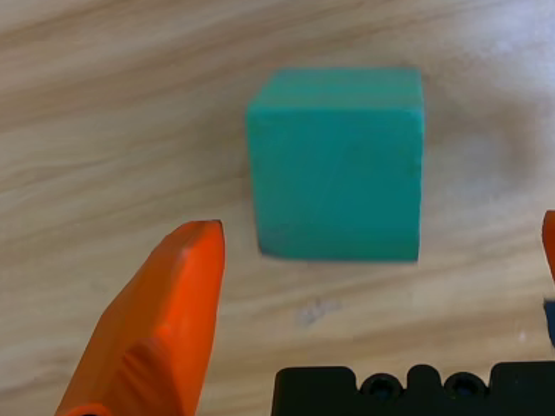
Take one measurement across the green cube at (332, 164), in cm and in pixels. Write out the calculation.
Physical size ≈ 3.9 cm
Opposite edges: (251, 164), (421, 164)
Apparent size = 421 − 251 = 170 px
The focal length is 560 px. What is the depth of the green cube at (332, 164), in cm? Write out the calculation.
Distance from the camera = focal length × physical size ÷ apparent size = 560 × 3.9 ÷ 170 = 12.8 cm
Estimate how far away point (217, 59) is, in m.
0.161
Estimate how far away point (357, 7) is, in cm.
15.2
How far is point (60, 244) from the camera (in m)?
0.194
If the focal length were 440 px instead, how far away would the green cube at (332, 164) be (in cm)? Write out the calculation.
Distance from the camera = focal length × physical size ÷ apparent size = 440 × 3.9 ÷ 170 = 10.1 cm
